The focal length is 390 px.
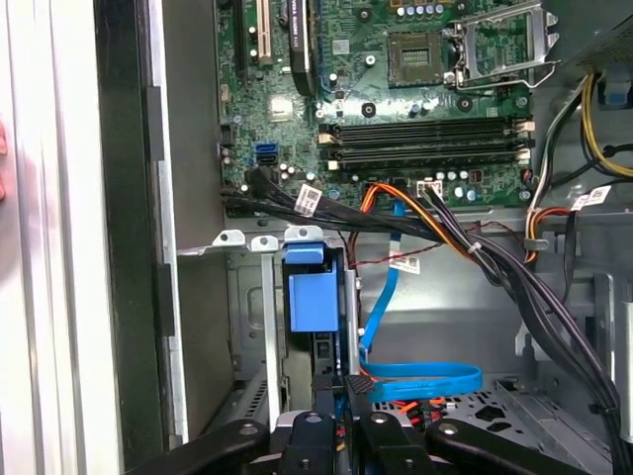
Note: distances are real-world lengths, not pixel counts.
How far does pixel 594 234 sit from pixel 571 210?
2.0 cm

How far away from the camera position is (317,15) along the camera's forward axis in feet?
0.91

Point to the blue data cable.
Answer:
(425, 378)

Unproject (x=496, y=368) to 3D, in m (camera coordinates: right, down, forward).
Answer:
(0.155, 0.108, 0.331)

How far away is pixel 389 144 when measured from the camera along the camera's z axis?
0.31 meters

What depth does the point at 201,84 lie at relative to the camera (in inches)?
10.78

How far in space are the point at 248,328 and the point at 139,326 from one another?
179 millimetres

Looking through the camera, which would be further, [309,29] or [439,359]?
[439,359]

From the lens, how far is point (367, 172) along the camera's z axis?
31.0 cm

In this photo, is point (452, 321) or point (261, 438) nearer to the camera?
point (261, 438)

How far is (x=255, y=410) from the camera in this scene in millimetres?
276

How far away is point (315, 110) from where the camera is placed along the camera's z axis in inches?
12.44

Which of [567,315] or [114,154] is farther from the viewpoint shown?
[567,315]

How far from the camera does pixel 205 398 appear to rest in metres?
0.25

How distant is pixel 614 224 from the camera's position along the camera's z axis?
0.709 feet

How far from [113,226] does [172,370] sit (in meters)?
0.07

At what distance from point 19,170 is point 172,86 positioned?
0.24m

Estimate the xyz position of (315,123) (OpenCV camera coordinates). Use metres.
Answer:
(0.001, -0.096, 0.316)
